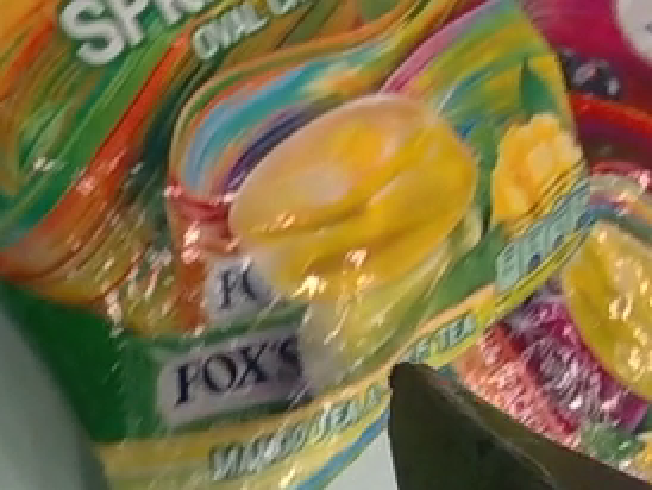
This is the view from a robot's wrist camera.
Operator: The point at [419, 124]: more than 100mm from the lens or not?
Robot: yes
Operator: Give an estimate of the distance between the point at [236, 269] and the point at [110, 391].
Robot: ~2.8cm
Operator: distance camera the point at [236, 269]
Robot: ~15.0cm
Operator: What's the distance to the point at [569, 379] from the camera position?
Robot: ~23.7cm
